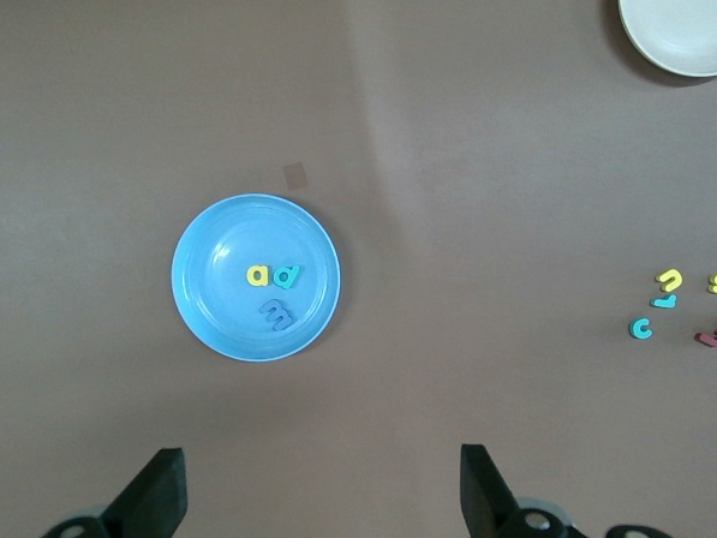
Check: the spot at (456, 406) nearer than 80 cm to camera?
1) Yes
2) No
1

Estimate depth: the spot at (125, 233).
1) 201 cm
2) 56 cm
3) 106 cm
2

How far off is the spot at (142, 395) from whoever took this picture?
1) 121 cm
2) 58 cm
2

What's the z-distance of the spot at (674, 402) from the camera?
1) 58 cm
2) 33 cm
1

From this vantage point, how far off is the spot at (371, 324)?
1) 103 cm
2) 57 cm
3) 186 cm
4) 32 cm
2

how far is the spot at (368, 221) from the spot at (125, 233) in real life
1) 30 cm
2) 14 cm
1

